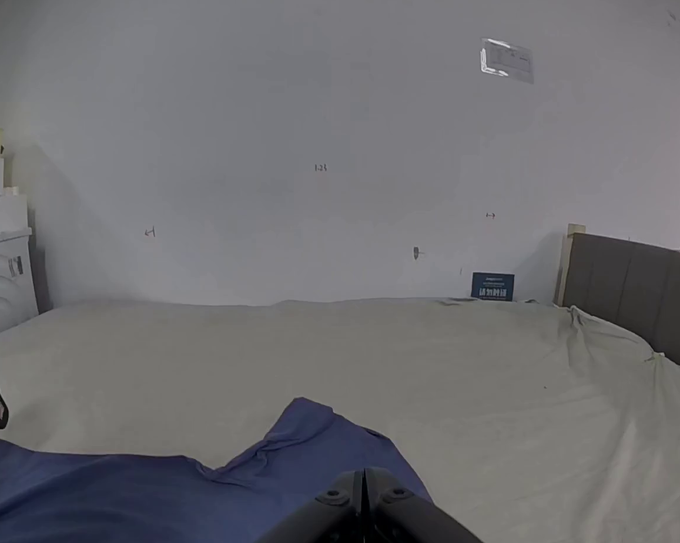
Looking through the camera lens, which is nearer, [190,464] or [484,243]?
[190,464]

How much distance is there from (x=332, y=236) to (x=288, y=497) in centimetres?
91.7

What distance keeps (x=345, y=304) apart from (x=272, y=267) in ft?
0.97

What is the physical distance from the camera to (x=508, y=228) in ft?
3.70

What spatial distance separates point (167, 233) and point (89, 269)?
42.7 centimetres

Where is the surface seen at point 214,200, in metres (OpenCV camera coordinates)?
(-0.437, -0.258, 1.119)

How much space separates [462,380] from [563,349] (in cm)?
32.0

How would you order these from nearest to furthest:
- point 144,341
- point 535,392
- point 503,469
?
point 503,469 → point 535,392 → point 144,341

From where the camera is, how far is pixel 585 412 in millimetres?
416

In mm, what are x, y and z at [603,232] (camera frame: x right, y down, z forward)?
(1096, -215, 1118)

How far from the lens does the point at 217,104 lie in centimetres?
106.5

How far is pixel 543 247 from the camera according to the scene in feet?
3.72

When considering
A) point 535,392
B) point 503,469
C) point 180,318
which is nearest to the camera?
point 503,469

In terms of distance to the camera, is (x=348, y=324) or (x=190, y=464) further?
(x=348, y=324)

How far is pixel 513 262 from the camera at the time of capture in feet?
3.76

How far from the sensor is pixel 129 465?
0.31m

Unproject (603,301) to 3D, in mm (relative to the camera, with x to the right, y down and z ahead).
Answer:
(809, 60, 815)

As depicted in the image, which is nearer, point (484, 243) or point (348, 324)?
point (348, 324)

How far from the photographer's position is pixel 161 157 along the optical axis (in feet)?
3.59

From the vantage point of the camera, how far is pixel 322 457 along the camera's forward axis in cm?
35.3

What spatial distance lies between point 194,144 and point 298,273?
1.980ft

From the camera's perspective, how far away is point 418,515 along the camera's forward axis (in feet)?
0.21

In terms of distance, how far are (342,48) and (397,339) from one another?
3.285 feet
